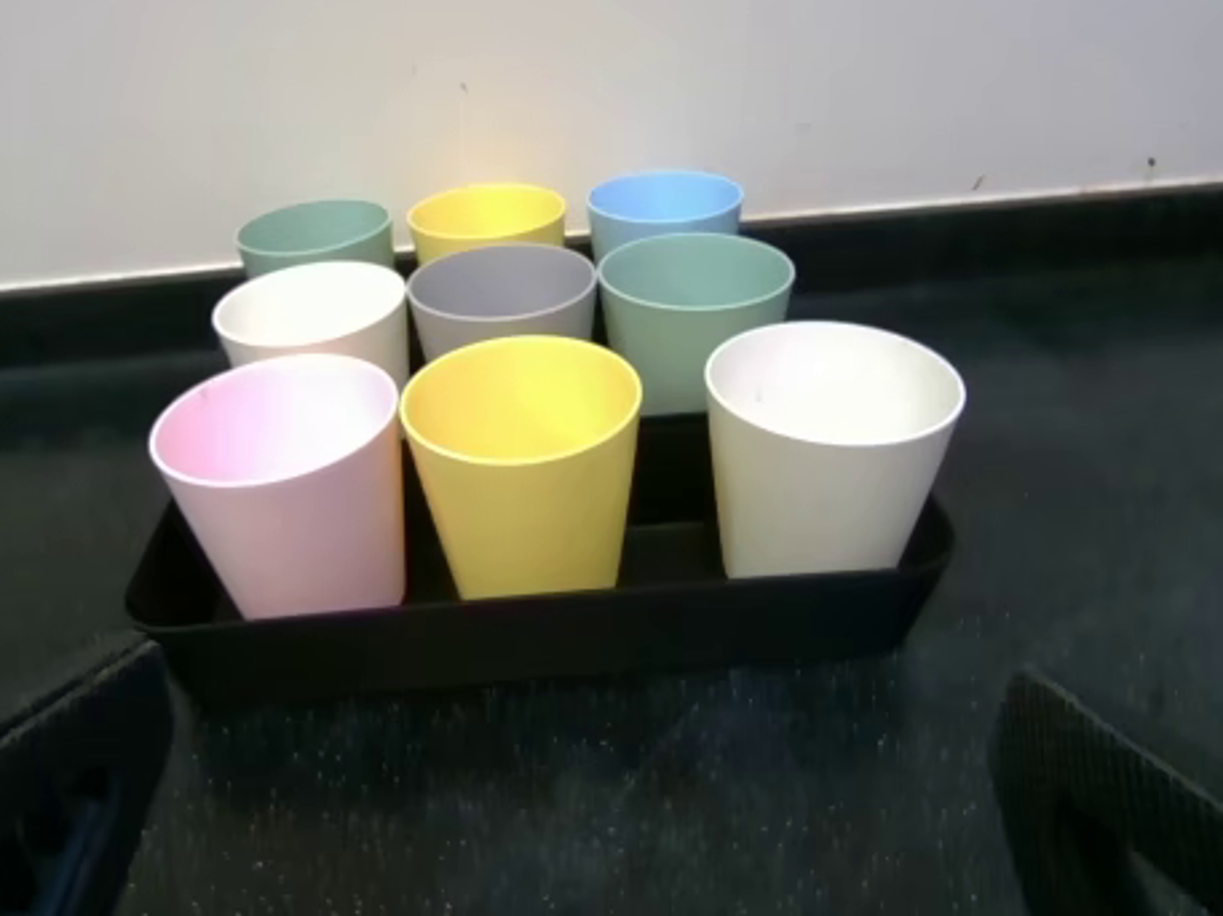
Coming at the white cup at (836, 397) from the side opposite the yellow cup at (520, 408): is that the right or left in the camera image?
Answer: right
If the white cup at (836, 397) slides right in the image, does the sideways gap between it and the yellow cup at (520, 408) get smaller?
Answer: no
